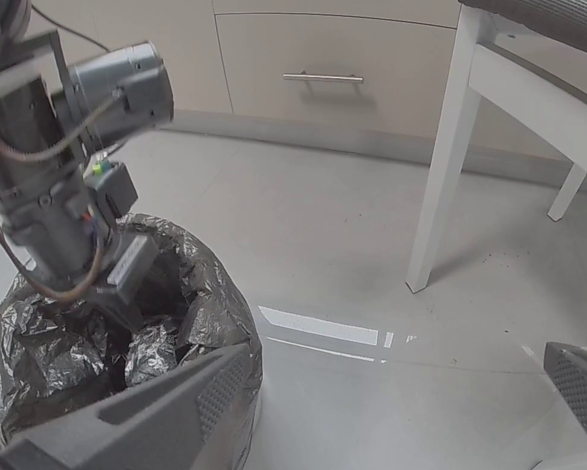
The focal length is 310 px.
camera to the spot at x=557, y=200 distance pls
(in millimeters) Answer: 475mm
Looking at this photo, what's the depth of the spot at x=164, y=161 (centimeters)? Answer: 80.9cm
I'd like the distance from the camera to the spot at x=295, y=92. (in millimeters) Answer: 596mm
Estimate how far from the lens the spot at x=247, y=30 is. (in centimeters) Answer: 52.8cm
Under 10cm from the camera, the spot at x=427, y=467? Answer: No
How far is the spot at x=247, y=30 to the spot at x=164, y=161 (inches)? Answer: 16.3in
